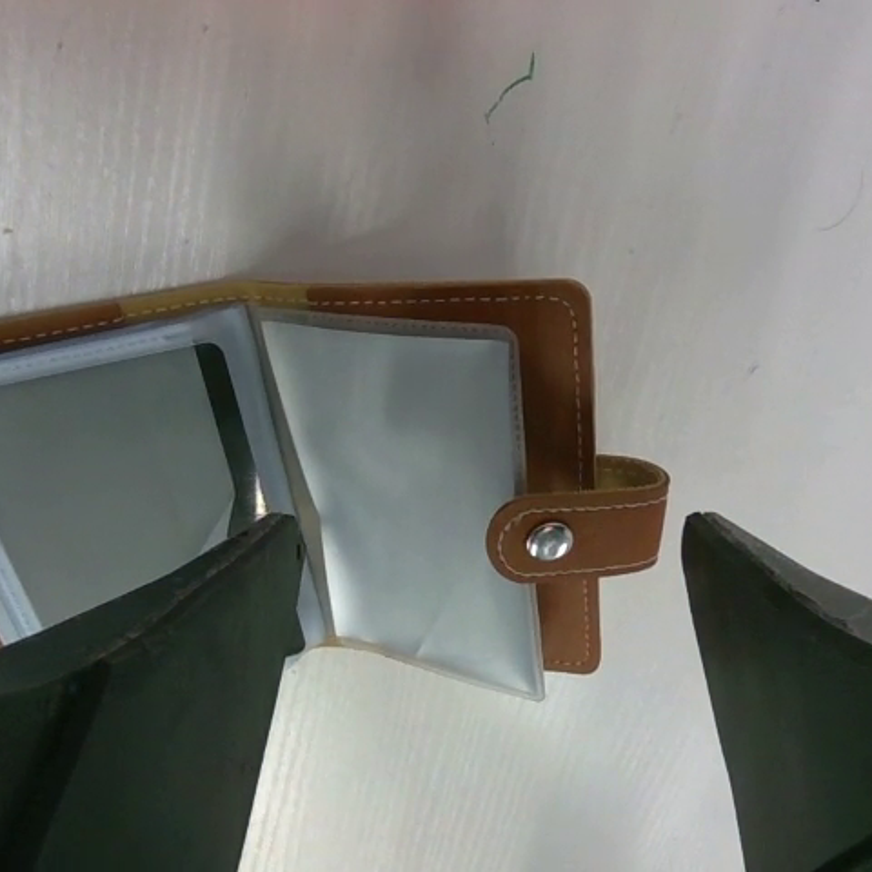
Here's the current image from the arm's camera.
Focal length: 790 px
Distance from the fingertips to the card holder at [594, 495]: 2.3 cm.
